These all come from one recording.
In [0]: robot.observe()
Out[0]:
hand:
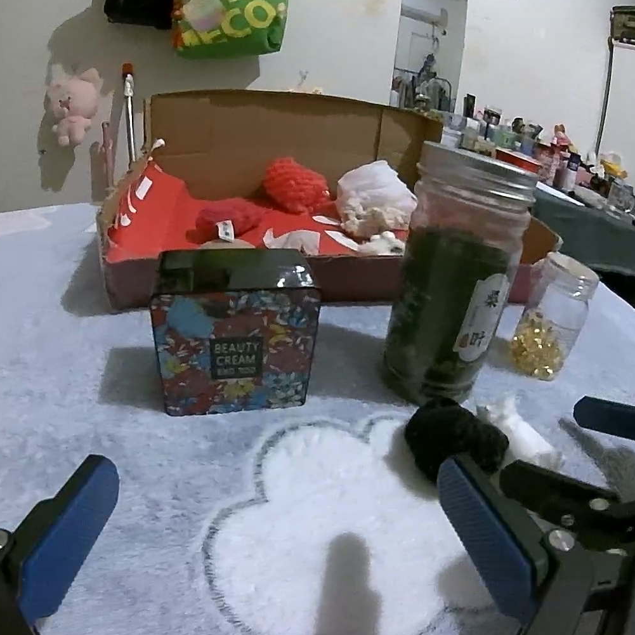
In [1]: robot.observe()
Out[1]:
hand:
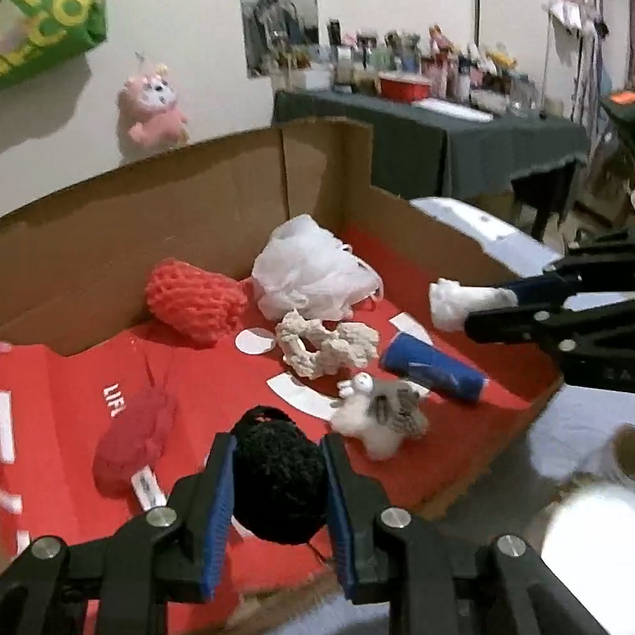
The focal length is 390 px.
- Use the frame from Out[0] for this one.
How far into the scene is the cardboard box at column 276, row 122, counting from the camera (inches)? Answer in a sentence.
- From where the picture was taken, the cardboard box at column 276, row 122 is about 16.1 inches away.
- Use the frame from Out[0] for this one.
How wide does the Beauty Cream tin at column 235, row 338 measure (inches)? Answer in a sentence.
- The estimated width of the Beauty Cream tin at column 235, row 338 is 2.7 inches.
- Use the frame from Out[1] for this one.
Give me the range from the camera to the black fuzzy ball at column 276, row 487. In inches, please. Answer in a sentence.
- The black fuzzy ball at column 276, row 487 lies at roughly 4.1 inches from the camera.
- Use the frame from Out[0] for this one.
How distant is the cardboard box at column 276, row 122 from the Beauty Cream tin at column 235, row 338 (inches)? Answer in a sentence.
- Measured point to point, the Beauty Cream tin at column 235, row 338 and the cardboard box at column 276, row 122 are 14.3 inches apart.
